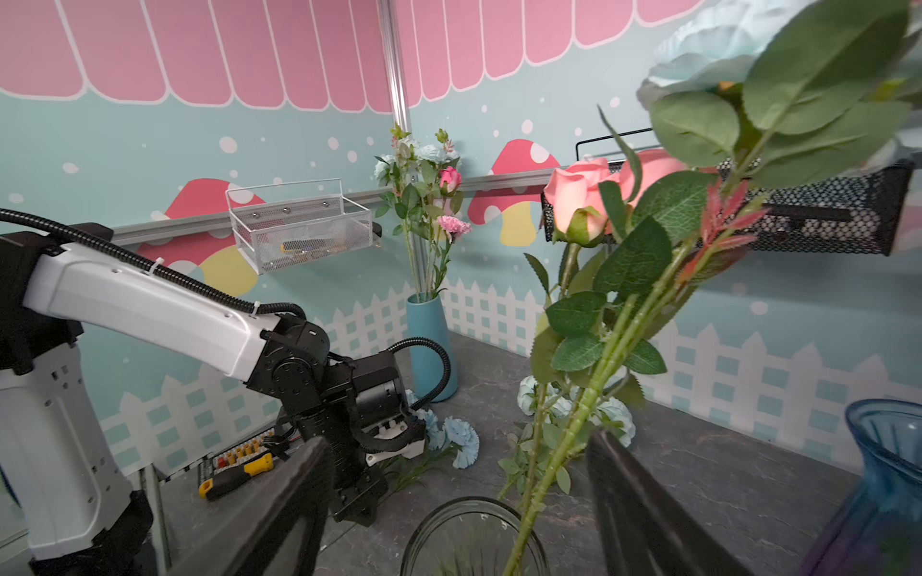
**Question:** What's the straight-line gap from fingertip to the green thorny stem seen at (619,344)?
**Answer:** 12.8 centimetres.

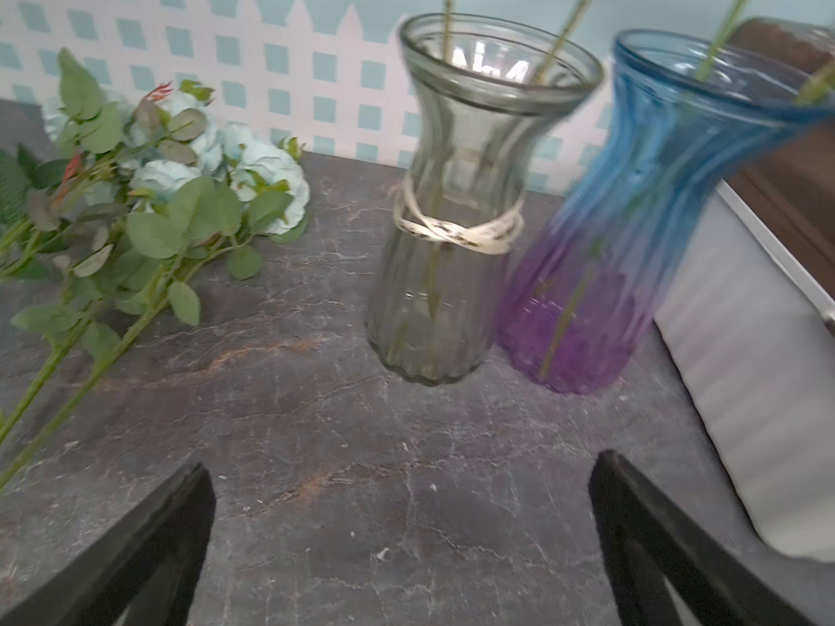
**Question:** What's the straight-line gap from fingertip to the cream ribbon?
**Answer:** 15.6 centimetres.

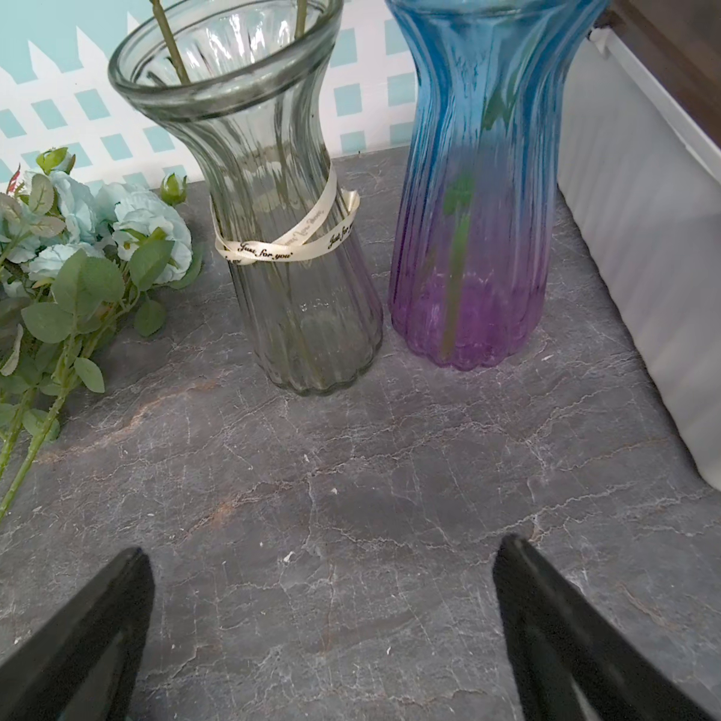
**Question:** What's the straight-line gap from fingertip to the cream ribbon?
**Answer:** 15.2 centimetres.

